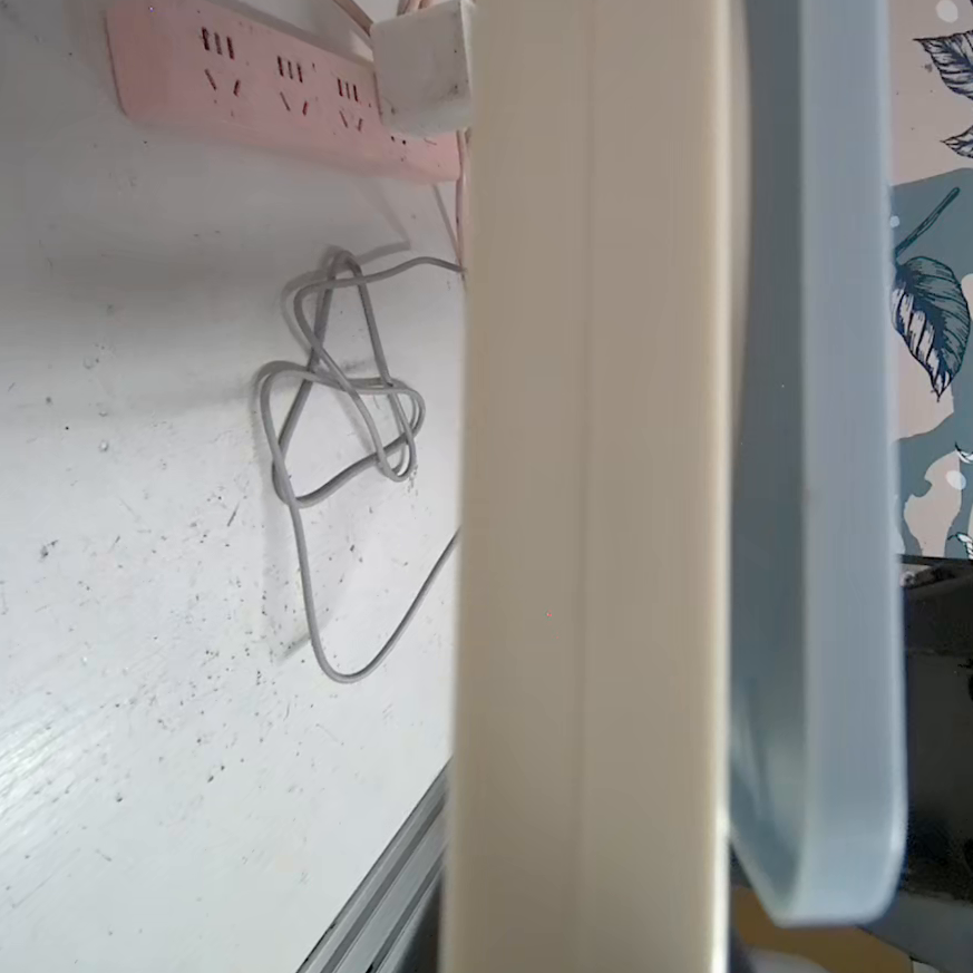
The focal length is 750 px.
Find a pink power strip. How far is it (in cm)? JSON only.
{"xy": [215, 75], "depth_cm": 30.1}
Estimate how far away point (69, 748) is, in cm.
26.1
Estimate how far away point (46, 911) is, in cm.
25.2
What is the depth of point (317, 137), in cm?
35.7
